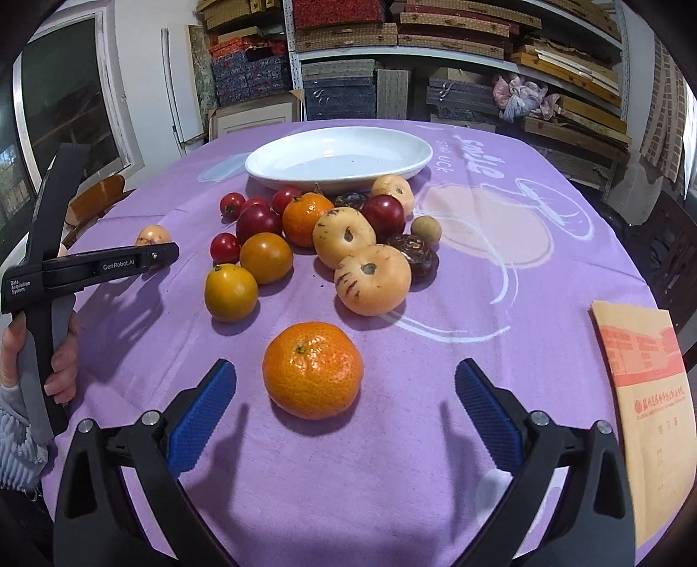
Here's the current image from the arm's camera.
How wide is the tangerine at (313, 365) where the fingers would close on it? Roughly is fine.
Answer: 0.05 m.
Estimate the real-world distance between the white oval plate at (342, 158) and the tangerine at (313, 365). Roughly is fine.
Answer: 0.35 m.
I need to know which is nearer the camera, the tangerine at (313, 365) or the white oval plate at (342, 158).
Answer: The tangerine.
